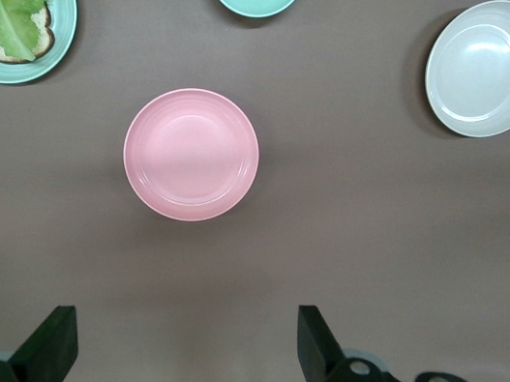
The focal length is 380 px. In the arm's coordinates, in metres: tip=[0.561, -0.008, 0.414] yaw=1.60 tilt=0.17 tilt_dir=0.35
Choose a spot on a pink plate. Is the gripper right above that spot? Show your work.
Pink plate: pixel (191, 151)
Where the gripper would land: (189, 145)
Offset right in the picture ~ 0.003 m
Offset up in the picture ~ -0.009 m
Picture right, in the arm's axes = (cos(yaw), sin(yaw)) = (cos(1.60), sin(1.60)) = (-0.029, 1.000)
Picture up, in the arm's axes = (-sin(yaw), cos(yaw)) = (-1.000, -0.029)
Move = offset right * picture right + offset up * picture up = 0.003 * (-0.029, 1.000) + (-0.009) * (-1.000, -0.029) = (0.009, 0.003) m
New position = tip + move = (0.561, -0.008) + (0.009, 0.003) = (0.570, -0.005) m
Distance to move = sqrt(0.009**2 + 0.003**2) = 0.009 m
Lined up (within 0.02 m)? 0.009 < 0.02, so yes
